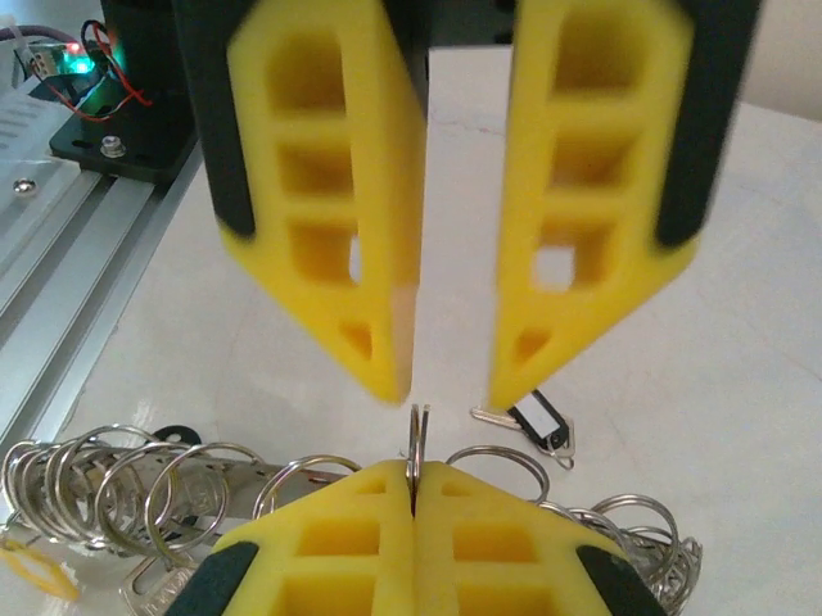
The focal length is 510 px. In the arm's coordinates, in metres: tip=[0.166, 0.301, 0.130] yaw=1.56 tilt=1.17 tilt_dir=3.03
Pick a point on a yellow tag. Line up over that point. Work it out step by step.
Yellow tag: at (30, 564)
Where the gripper would land: (335, 601)
Offset right in the image ≈ -0.105 m
Offset up in the image ≈ 0.006 m
Image right, in the arm's axes = (cos(yaw), sin(yaw)) = (cos(1.56), sin(1.56)) = (0.011, 1.000)
Image up, in the arm's axes = (-sin(yaw), cos(yaw)) = (-1.000, 0.011)
Move = offset right * image right + offset up * image up = -0.105 * (0.011, 1.000) + 0.006 * (-1.000, 0.011) = (-0.007, -0.105) m
Goal = tip + move = (0.166, 0.301) + (-0.007, -0.105) = (0.159, 0.196) m
Distance to move = sqrt((-0.007)^2 + (-0.105)^2) = 0.105 m
Lined up before moving (within 0.02 m)? 0.105 >= 0.02, so no
